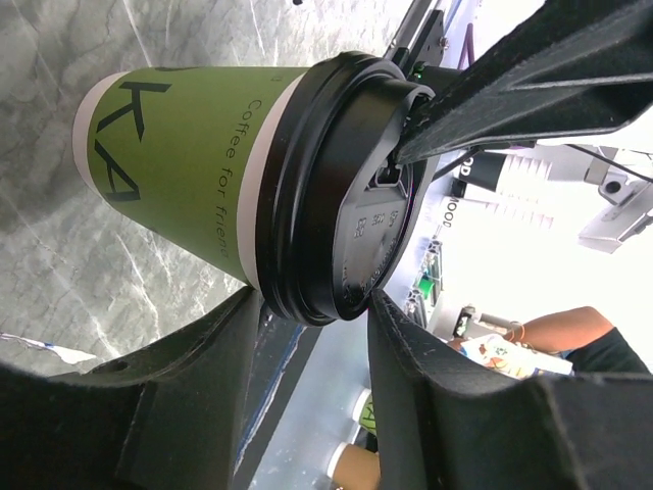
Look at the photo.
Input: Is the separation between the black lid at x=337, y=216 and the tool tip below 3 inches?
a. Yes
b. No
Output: a
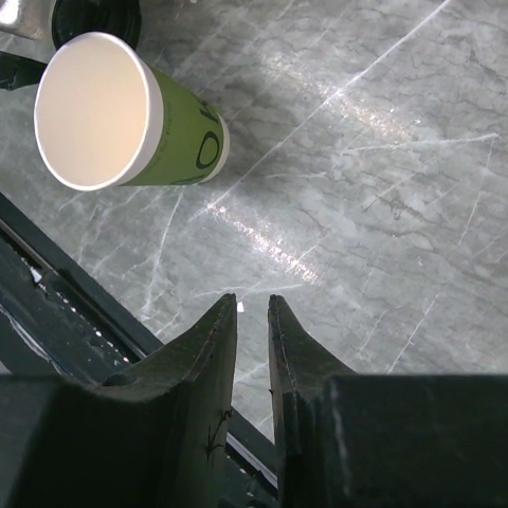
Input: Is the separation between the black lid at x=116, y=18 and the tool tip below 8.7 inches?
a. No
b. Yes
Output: a
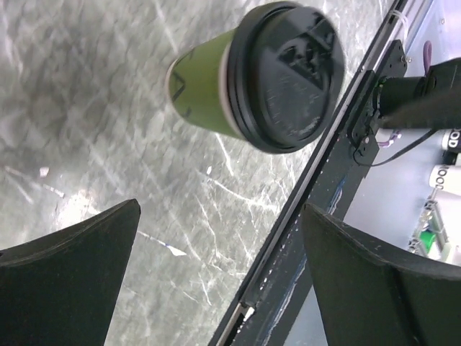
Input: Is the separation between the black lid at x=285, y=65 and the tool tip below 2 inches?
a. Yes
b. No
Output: b
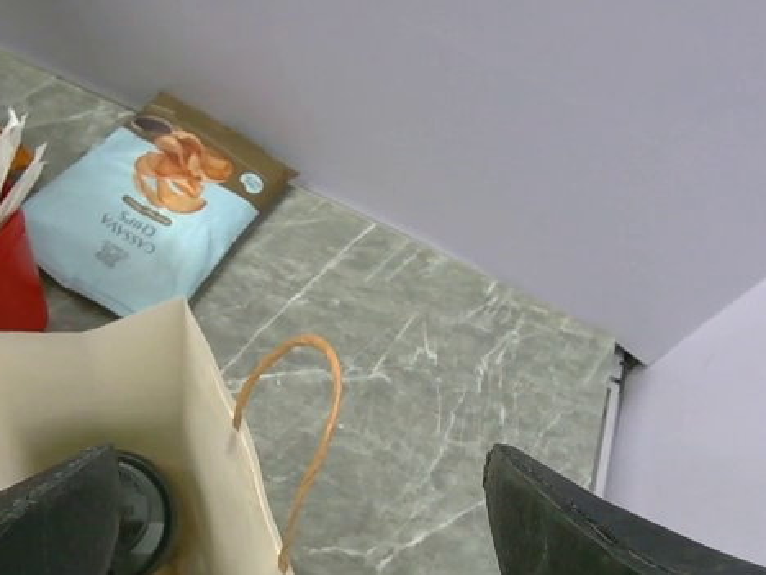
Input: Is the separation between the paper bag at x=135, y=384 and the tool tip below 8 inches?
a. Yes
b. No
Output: b
